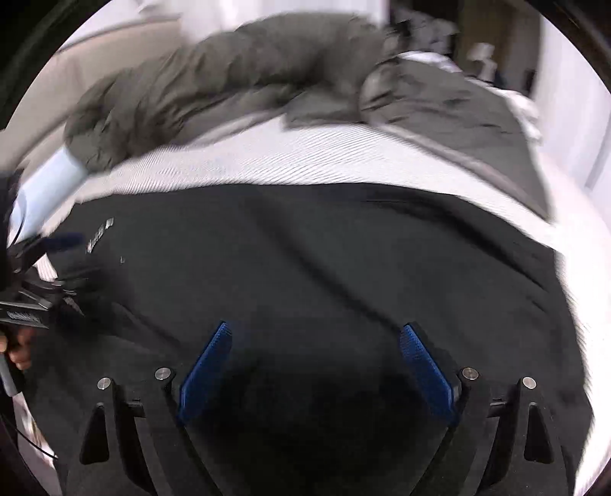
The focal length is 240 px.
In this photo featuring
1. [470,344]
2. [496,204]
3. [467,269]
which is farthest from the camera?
[496,204]

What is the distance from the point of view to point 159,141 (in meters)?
0.49

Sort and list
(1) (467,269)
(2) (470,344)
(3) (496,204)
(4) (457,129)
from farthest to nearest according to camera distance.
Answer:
1. (4) (457,129)
2. (3) (496,204)
3. (1) (467,269)
4. (2) (470,344)

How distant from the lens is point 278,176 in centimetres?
35.5

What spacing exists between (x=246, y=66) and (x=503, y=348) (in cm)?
74.4

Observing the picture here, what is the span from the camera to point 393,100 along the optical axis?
45.4cm

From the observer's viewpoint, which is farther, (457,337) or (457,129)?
(457,129)

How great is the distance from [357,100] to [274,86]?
0.24 meters

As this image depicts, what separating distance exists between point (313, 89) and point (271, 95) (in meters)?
0.11

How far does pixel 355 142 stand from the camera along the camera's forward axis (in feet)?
1.39

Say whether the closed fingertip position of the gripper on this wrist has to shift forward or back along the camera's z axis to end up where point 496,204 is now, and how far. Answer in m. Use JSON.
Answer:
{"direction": "forward", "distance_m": 0.160}

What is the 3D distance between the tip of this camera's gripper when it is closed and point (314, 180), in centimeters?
26.2

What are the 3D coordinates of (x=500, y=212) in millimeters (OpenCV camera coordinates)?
(292, -77, 276)

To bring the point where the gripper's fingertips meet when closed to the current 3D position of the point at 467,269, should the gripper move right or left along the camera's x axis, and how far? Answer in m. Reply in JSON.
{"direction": "right", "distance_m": 0.135}

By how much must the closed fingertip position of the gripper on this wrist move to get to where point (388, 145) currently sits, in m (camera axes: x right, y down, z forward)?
(0.149, -0.270, 0.286)

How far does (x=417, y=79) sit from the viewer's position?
0.47 meters

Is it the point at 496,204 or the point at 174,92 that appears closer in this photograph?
the point at 496,204

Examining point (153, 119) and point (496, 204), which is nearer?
point (496, 204)

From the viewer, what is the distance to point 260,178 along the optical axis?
0.36 m

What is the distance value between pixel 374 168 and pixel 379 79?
12.04 inches

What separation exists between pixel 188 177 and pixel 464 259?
18.01 inches

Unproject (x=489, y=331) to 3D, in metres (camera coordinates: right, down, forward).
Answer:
(0.136, 0.054, 0.139)

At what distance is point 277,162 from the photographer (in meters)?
0.39

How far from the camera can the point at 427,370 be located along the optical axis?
2.94 inches

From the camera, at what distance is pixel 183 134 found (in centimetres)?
48.9

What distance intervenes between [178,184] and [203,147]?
166 mm

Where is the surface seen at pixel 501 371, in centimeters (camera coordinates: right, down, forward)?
(13.7, 8.0, 11.7)
